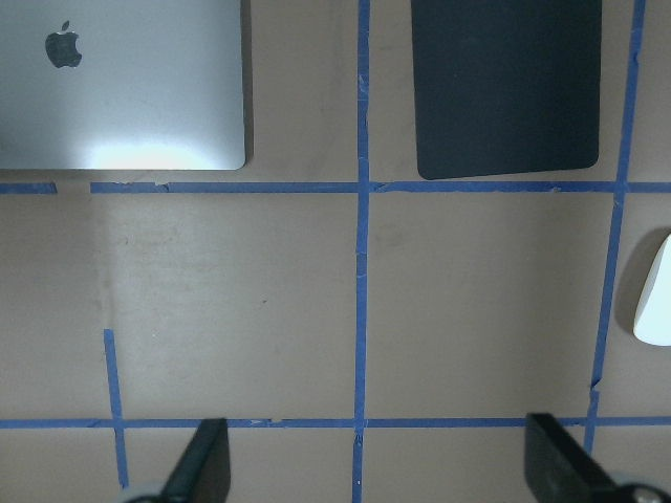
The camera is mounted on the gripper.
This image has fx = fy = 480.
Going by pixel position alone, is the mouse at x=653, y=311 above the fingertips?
Yes.
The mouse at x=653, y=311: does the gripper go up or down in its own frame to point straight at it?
Shift down.
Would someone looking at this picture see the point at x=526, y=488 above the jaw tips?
No.
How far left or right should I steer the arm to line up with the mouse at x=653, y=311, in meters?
I'd say 0.291 m right.
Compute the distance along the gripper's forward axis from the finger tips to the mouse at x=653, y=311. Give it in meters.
0.303 m from the fingertips.
